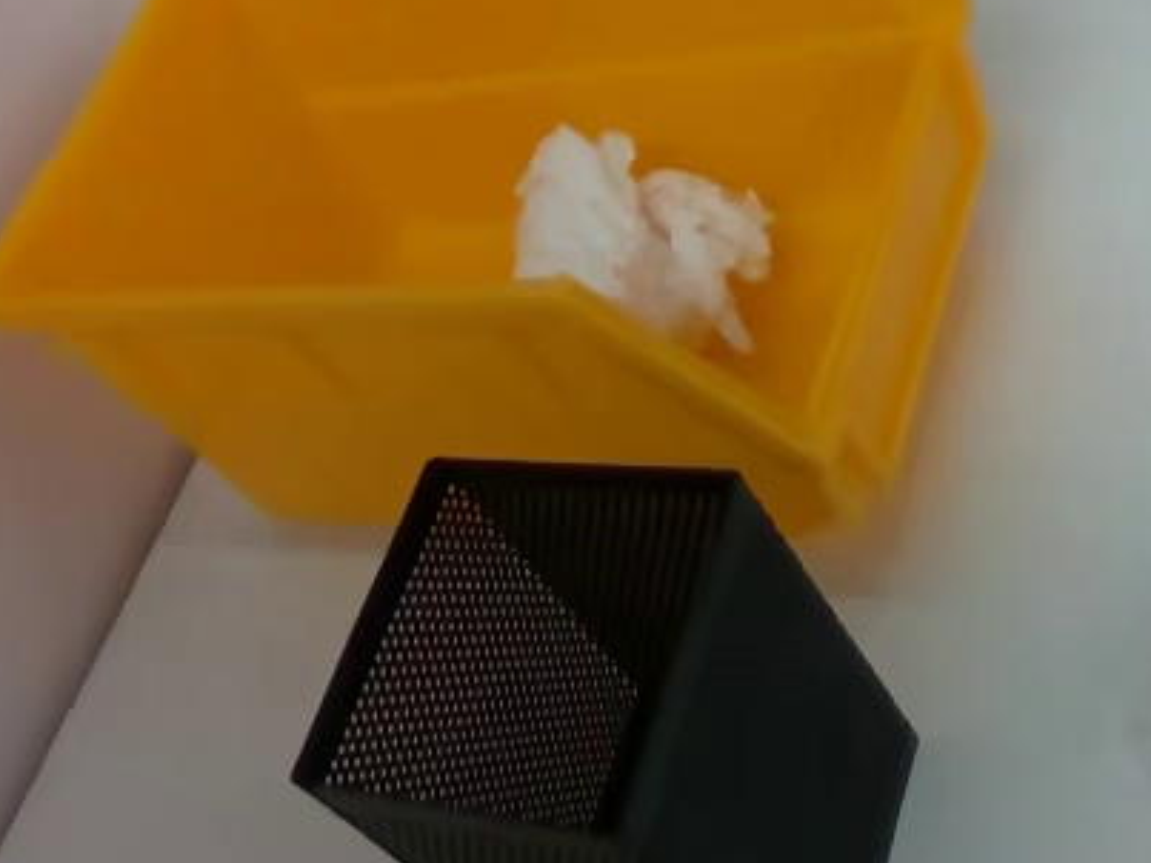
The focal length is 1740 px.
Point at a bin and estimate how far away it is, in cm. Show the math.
Position in the image: (278, 367)
Edge pixels: (55, 153), (974, 187)
Size in pixels = √((974 - 55)² + (187 - 153)²) = 920 px
Physical size ≈ 23.8 cm
Depth = focal length · physical size / size in pixels = 1740 · 23.8 / 920 = 45.0 cm
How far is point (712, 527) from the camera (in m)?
0.33
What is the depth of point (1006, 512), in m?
0.41
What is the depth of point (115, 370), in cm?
45.2
